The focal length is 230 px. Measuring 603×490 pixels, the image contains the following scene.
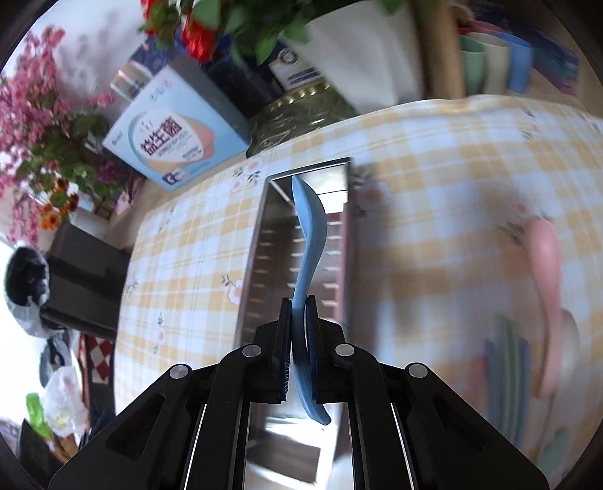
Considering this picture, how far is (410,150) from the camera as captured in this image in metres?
0.219

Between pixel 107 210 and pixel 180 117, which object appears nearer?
pixel 180 117

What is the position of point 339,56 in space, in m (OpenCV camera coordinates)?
(0.047, -0.214, 0.188)

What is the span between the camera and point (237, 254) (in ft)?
0.910

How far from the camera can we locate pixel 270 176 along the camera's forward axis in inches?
9.65

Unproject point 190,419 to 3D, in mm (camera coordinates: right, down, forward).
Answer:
(-32, 50, 50)

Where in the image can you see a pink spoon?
[547, 271]

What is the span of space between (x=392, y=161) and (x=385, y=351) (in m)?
0.192

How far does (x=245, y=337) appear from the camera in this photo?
184 millimetres

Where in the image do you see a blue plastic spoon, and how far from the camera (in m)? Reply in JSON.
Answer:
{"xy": [310, 234], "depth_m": 0.126}

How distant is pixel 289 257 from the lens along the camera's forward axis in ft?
0.790

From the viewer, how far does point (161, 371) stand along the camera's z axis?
0.267 meters

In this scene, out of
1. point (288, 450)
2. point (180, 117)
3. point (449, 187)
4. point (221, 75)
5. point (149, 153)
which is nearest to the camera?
point (288, 450)

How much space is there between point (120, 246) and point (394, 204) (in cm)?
81.6

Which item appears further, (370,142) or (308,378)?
(370,142)

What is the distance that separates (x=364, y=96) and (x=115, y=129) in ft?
1.554

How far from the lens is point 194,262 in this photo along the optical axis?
1.031 feet

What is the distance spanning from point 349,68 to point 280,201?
0.599 ft

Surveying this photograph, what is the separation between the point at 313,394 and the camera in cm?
6.2

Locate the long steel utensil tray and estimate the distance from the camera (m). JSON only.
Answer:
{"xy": [260, 241], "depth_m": 0.219}
